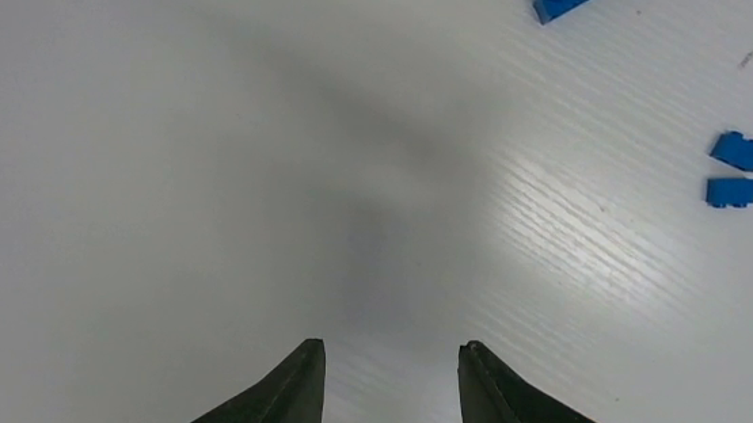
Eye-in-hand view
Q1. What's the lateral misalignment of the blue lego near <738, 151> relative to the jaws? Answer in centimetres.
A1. That's 13.6 centimetres right.

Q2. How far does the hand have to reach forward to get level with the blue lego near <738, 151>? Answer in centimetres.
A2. It's 8.9 centimetres.

